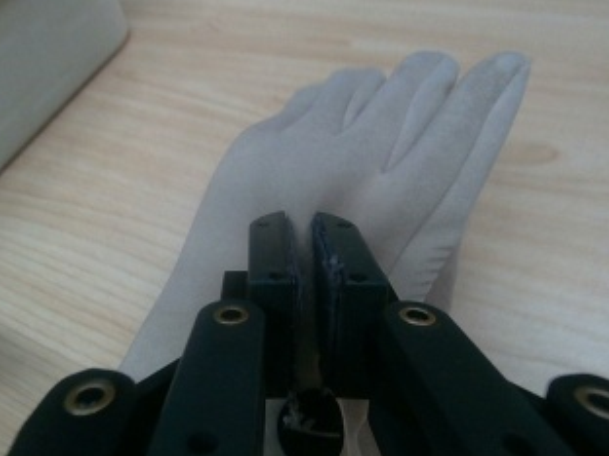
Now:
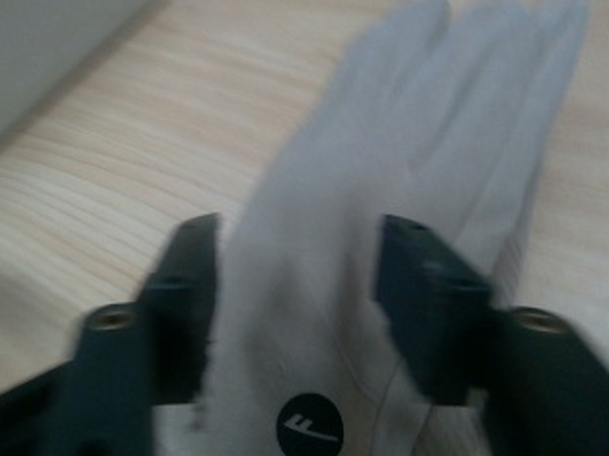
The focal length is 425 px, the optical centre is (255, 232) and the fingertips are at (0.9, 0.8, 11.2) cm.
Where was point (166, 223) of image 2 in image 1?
[148, 270]
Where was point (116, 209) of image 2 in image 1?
[96, 259]
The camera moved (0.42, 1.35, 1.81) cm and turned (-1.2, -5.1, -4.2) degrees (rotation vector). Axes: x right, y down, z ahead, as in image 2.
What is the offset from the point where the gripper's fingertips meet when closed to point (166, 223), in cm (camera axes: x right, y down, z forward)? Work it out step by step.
Same point in image 1: (148, 270)
Lens distortion: small
With the camera's turn undone = (148, 270) rotated by (1.2, 5.1, 4.2) degrees = (185, 254)
Shift in y = 254 - 223 = 31 px
Pixels from centre = 254 - 232 = 22 px
Depth = (focal length × move down - pixels from centre × move ahead) / shift = (425 × 1.35 - 22 × 1.81) / 31 = (573.75 - 39.82) / 31 = 533.93 / 31 = 17.2 cm
Right of the camera = (x - centre x) × depth / focal length = (166 - 255) × 17.2 / 425 = -3.6 cm
Down from the camera = (y - centre y) × depth / focal length = (223 - 232) × 17.2 / 425 = -0.4 cm
Offset = (right, down, depth) - fingertips = (-3.6, -0.4, 17.2) - (0.9, 0.8, 11.2) = (-4.5, -1.2, 6.0) cm
Would the fingertips close on that exact spot? no
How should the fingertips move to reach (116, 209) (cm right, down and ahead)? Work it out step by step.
Same point in image 1: (96, 259)
Lens distortion: small
With the camera's turn undone = (96, 259) rotated by (1.2, 5.1, 4.2) degrees = (137, 239)
Shift in y = 239 - 209 = 30 px
Pixels from centre = 239 - 232 = 7 px
Depth = (focal length × move down - pixels from centre × move ahead) / shift = (425 × 1.35 - 7 × 1.81) / 30 = (573.75 - 12.67) / 30 = 561.08 / 30 = 18.7 cm
Right of the camera = (x - centre x) × depth / focal length = (116 - 255) × 18.7 / 425 = -6.1 cm
Down from the camera = (y - centre y) × depth / focal length = (209 - 232) × 18.7 / 425 = -1.0 cm
Offset = (right, down, depth) - fingertips = (-6.1, -1.0, 18.7) - (0.9, 0.8, 11.2) = (-7.0, -1.8, 7.5) cm
Would the fingertips close on that exact spot? no
